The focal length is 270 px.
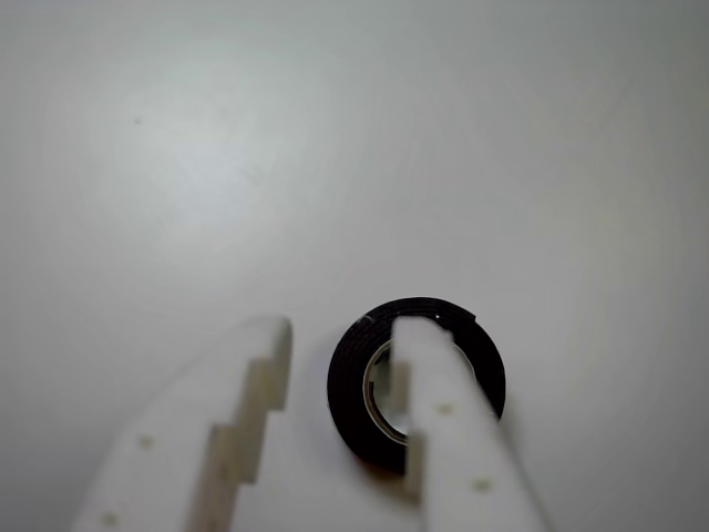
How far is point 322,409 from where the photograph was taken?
0.208 metres

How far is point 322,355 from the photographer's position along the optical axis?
0.711ft

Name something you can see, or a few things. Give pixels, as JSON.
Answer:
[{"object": "roll", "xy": [356, 381]}]

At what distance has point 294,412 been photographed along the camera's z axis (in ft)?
0.677

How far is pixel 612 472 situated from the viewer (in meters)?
0.207

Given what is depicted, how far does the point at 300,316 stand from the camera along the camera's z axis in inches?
8.74

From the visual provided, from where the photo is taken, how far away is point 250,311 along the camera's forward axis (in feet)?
0.730

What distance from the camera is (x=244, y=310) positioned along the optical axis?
22.3 centimetres
